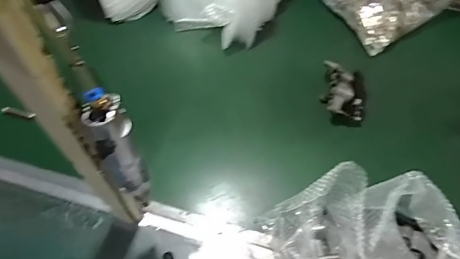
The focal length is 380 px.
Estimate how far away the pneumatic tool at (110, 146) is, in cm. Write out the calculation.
Edges: (92, 88), (144, 204)
True size across the view ≈ 13.5 cm
Size in the image = sqrt((144 - 92)^2 + (204 - 88)^2) = 127 px
Depth = focal length * true size / size in the image = 380 * 13.5 / 127 = 40.4 cm
